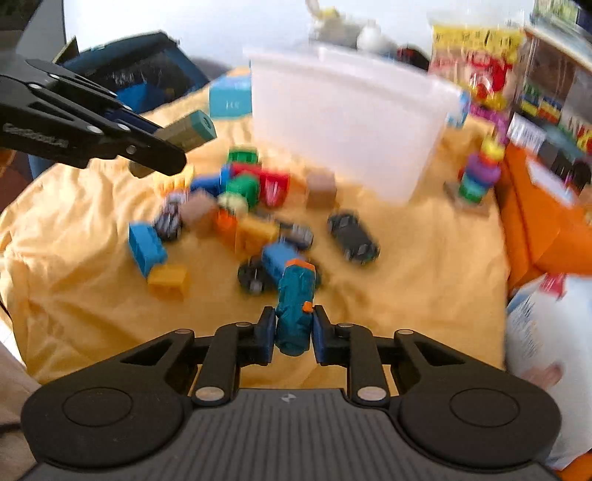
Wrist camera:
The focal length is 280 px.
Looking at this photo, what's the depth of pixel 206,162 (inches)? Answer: Approx. 13.1 in.
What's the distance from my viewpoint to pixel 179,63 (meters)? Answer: Approx. 0.685 m.
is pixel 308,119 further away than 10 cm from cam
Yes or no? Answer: Yes.
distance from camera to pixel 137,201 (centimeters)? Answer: Approx. 27.6 cm.
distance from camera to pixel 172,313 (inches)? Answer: Approx. 7.8 in.
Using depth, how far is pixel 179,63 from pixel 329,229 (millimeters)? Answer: Approx. 815 mm.
